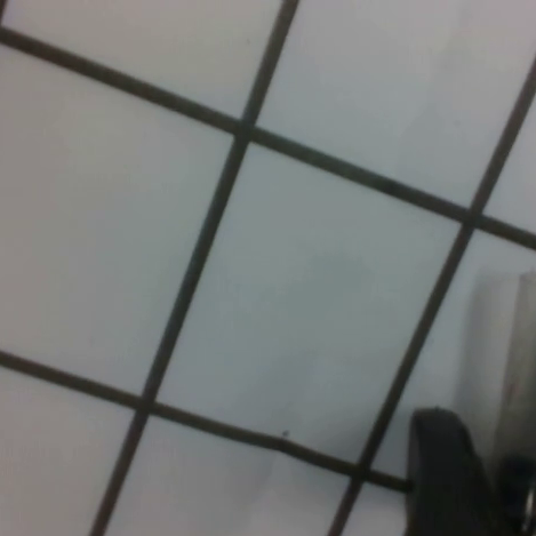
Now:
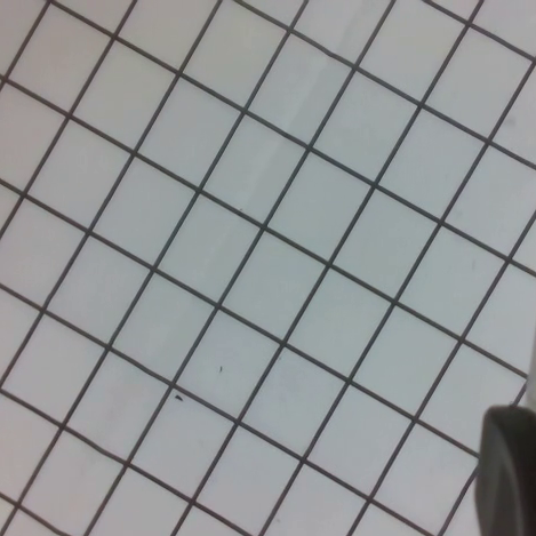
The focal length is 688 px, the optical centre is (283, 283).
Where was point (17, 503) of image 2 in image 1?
out of view
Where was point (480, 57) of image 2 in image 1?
out of view
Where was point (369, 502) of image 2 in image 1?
out of view
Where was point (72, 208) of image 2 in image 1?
out of view
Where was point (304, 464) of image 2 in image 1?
out of view
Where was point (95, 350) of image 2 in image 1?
out of view
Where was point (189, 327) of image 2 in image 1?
out of view
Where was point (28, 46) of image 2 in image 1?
out of view
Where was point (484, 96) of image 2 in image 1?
out of view
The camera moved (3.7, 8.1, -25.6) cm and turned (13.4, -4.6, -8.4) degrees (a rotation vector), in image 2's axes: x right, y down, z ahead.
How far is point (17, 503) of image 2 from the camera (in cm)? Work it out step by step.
In image 1: out of view, so can't triangulate
Estimated depth ≈ 36.3 cm
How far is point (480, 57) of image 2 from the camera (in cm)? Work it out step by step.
In image 1: out of view, so can't triangulate
Estimated depth ≈ 35.1 cm
